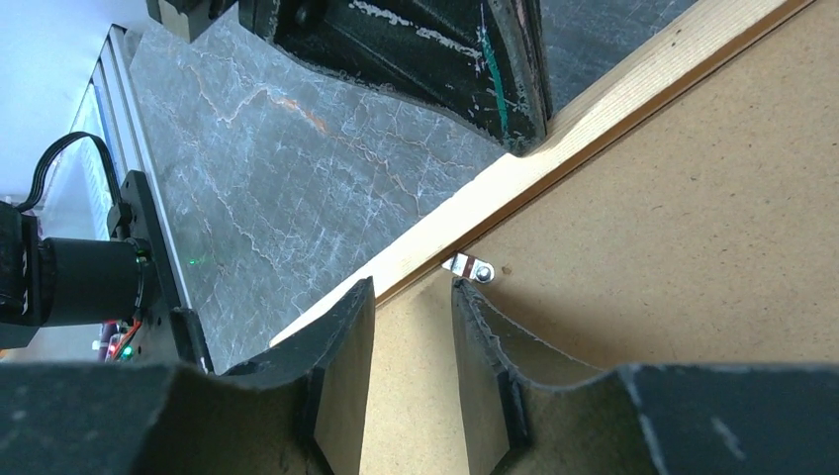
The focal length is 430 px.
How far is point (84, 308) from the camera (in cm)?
29.1
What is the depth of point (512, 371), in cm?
7.0
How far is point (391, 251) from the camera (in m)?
0.17
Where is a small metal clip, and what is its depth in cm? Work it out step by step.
Position in the image: (467, 266)
Edges: (448, 260), (494, 275)
Apparent size = sqrt((494 - 448)^2 + (275 - 260)^2) = 48 px
Actual size ≈ 1.8 cm
Depth = focal length * actual size / apparent size = 430 * 1.8 / 48 = 16.1 cm
